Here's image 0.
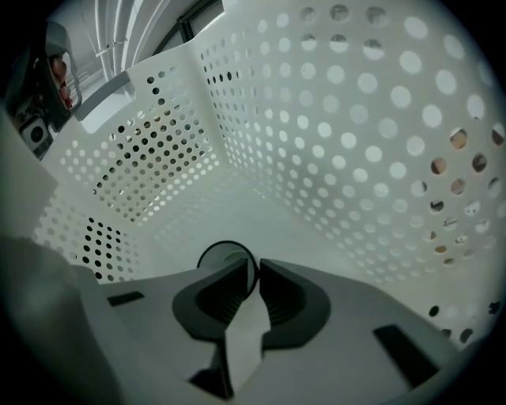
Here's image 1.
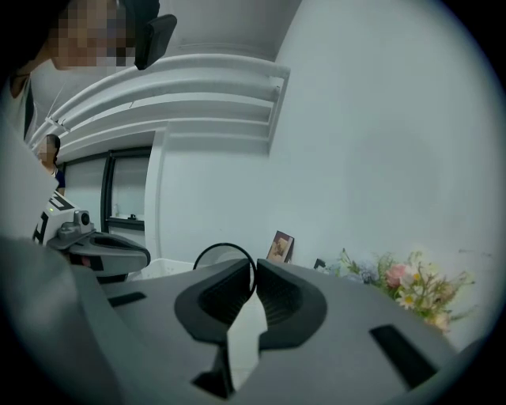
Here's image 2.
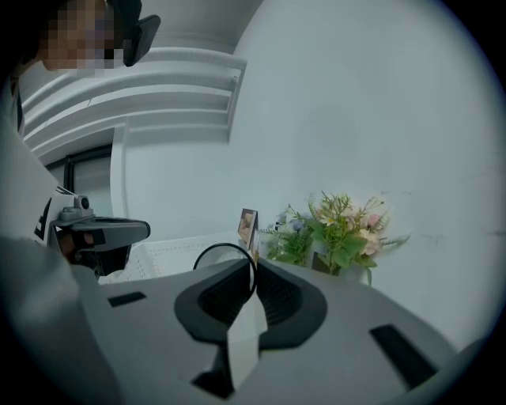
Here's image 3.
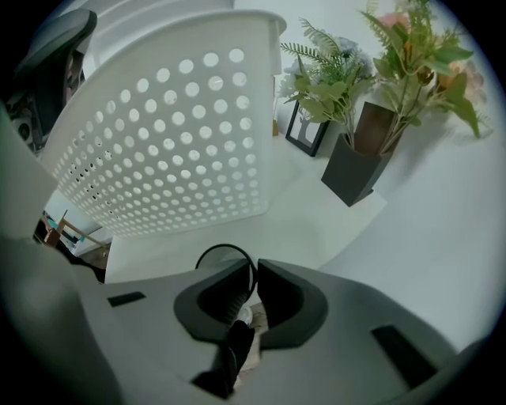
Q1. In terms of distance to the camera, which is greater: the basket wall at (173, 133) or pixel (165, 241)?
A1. Pixel (165, 241)

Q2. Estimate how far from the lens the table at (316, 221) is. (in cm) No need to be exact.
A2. Approximately 18cm

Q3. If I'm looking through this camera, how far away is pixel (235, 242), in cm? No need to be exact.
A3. Approximately 17cm

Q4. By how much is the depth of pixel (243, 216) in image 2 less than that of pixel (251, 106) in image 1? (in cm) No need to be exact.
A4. 17cm

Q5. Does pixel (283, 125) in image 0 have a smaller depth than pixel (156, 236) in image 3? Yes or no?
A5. Yes

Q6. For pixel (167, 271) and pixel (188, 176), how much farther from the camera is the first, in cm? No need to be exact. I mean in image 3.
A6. Approximately 3cm

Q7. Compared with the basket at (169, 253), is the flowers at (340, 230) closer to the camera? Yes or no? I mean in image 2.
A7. Yes

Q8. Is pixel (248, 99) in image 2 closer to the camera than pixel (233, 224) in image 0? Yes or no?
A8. No

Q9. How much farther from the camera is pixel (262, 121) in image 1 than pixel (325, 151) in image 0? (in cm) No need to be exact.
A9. 102cm

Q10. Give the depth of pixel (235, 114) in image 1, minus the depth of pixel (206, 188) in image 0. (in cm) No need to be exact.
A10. 82cm

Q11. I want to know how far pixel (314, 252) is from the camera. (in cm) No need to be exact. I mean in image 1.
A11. Approximately 41cm

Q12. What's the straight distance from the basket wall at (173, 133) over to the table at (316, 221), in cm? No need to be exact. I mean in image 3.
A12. Approximately 22cm

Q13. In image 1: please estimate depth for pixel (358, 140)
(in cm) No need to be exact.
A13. Approximately 24cm

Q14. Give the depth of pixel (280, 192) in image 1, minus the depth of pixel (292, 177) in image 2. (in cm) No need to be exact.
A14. 32cm

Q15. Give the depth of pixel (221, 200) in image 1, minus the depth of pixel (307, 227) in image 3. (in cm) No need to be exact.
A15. 77cm

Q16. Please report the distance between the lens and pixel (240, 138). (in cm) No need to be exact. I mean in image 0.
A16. Approximately 14cm

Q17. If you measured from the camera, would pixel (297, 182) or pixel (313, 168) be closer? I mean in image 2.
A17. Pixel (313, 168)

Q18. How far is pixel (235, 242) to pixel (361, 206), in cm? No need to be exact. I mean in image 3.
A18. Approximately 24cm

